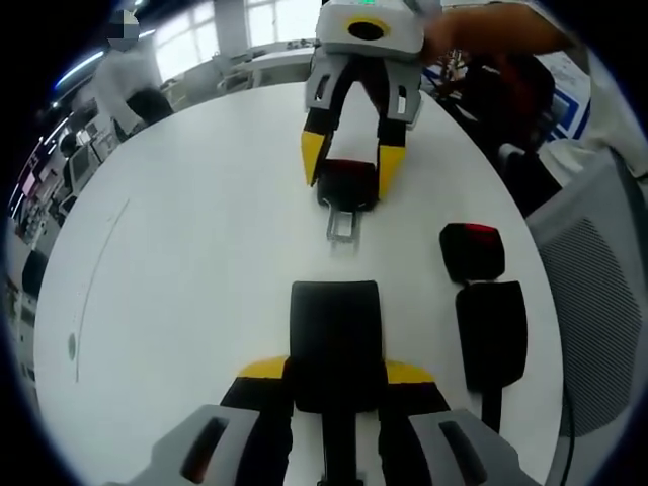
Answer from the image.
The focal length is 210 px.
Where along the depth axis is the surface at 347,135, counting from the camera?
0.252 meters
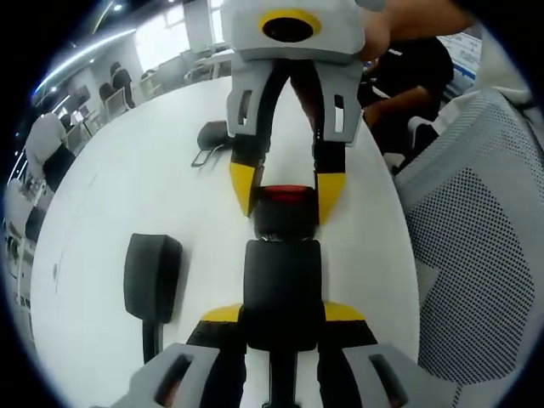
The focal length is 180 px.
Where along the depth axis is the surface at 144,110, counting from the camera?
0.372 meters
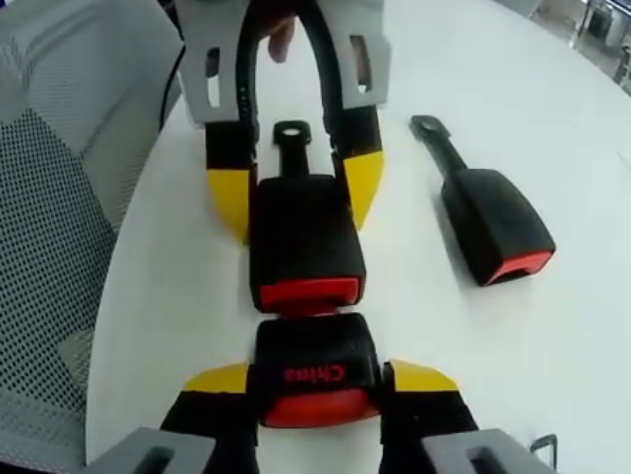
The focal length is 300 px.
Where along the depth axis is the surface at 185,134, counting from the camera?
0.230 meters
